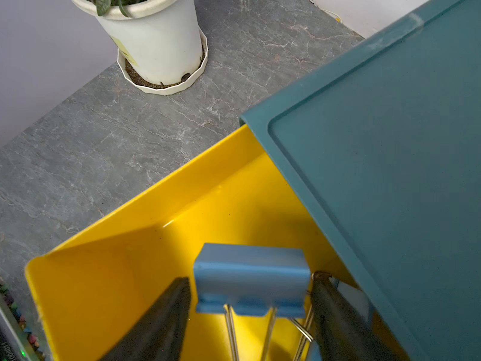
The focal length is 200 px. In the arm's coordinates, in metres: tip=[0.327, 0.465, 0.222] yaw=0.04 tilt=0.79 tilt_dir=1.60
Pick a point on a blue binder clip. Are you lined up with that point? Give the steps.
Blue binder clip: at (251, 268)
Spot straight below the gripper: (250, 291)
Offset right in the picture ≈ 0.000 m
Offset up in the picture ≈ 0.010 m
Picture right, in the arm's axes = (cos(yaw), sin(yaw)) = (cos(0.04), sin(0.04)) = (0.999, 0.040)
Picture up, in the arm's axes = (-sin(yaw), cos(yaw)) = (-0.040, 0.999)
Move = offset right · picture right + offset up · picture up = 0.000 · (0.999, 0.040) + 0.010 · (-0.040, 0.999) = (0.000, 0.010) m
Goal = tip + move = (0.327, 0.465) + (0.000, 0.010) = (0.327, 0.475) m
Distance to move = √(0.000² + 0.010²) = 0.010 m
Lined up (within 0.02 m)? 0.010 < 0.02, so yes
